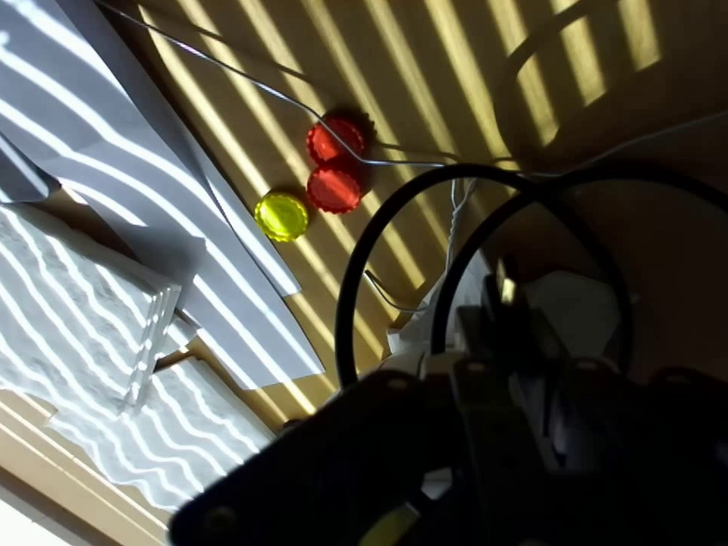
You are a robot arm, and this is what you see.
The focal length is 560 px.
> What's the distance to the yellow cap at pixel (281,216) from the camera position in metres?
The yellow cap at pixel (281,216) has a depth from the camera of 0.335 m.
> How much distance lies between point (660,307) and the yellow cap at pixel (281,216), point to point in metres?
distance from point (660,307) to the yellow cap at pixel (281,216) is roughly 0.249 m
> depth of point (666,347)
(Unit: metres)
From where the picture was taken, point (666,347) is about 0.371 m away.
